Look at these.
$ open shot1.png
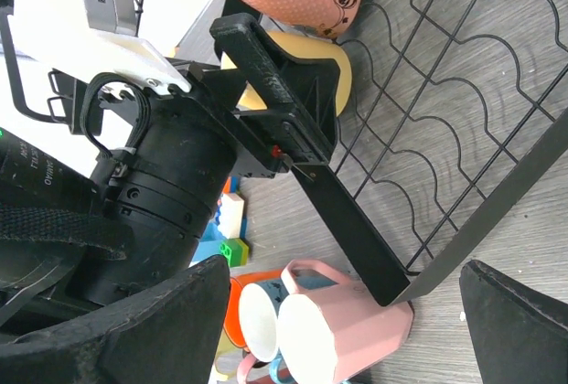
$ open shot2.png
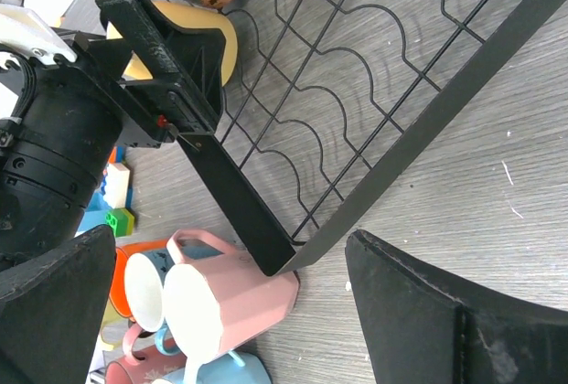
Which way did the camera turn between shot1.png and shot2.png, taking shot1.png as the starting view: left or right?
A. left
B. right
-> B
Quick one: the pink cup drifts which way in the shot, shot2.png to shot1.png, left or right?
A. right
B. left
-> A
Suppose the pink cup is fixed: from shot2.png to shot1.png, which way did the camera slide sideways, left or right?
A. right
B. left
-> B
